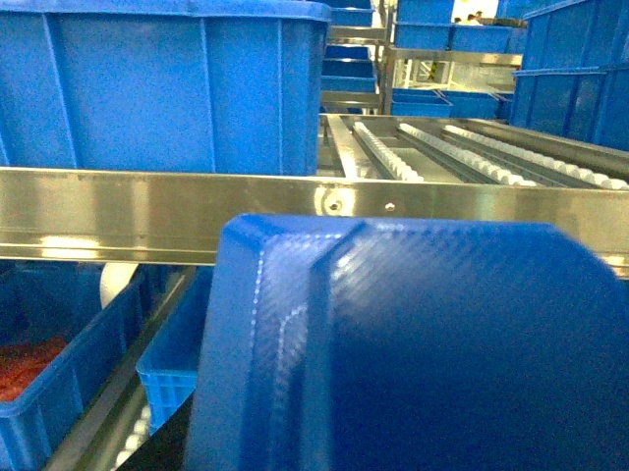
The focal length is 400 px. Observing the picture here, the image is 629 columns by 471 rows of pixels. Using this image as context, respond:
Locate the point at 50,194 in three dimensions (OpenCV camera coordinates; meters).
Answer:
(-0.256, -0.049, 0.370)

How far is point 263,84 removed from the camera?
13.71 inches

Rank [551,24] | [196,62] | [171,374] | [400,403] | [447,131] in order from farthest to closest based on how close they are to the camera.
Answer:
[447,131] → [551,24] → [171,374] → [196,62] → [400,403]

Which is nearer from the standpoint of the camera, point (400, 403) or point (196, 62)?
point (400, 403)

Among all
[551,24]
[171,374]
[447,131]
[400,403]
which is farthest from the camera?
[447,131]

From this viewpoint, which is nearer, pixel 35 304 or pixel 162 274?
pixel 35 304

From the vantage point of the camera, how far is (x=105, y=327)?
0.837m

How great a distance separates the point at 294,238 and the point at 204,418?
33mm

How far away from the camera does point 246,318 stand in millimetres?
63

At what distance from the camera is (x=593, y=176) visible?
60.8 cm

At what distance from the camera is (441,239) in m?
0.063

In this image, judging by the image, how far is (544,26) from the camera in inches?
40.62

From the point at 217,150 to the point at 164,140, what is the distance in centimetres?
4.9

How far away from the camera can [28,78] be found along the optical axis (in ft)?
1.124

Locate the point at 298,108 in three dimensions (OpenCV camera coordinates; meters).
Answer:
(-0.023, -0.126, 0.362)

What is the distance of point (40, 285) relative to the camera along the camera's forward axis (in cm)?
99.3

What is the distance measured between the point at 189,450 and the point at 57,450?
821mm

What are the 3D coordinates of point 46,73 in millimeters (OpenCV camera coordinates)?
(-239, -151, 341)

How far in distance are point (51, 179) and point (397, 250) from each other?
406mm

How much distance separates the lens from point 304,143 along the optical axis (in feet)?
1.242

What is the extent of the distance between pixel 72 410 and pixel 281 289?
0.867m

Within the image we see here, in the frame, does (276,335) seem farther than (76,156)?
No

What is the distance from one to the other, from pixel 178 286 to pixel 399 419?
1289 mm
